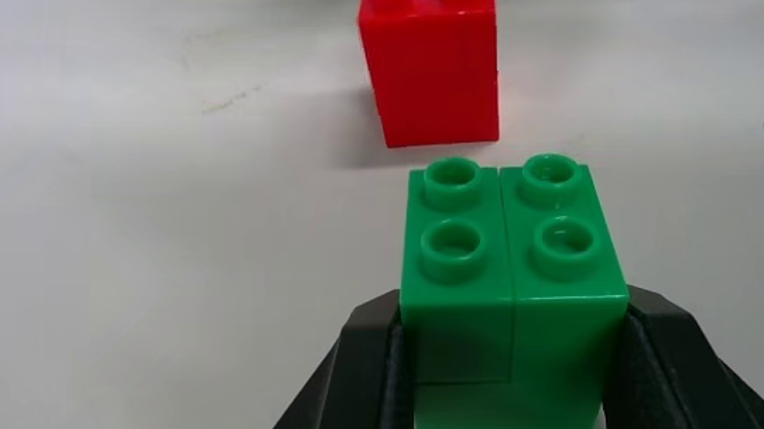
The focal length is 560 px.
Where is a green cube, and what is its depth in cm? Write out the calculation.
Pixel: (504, 289)
Edges: (401, 303), (629, 294)
Size in pixels = sqrt((629 - 401)^2 + (303 - 294)^2) = 228 px
Actual size ≈ 3.1 cm
Depth = focal length * actual size / size in pixels = 560 * 3.1 / 228 = 7.6 cm
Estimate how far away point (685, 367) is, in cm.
6.8
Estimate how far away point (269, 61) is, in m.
0.18
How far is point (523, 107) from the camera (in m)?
0.15
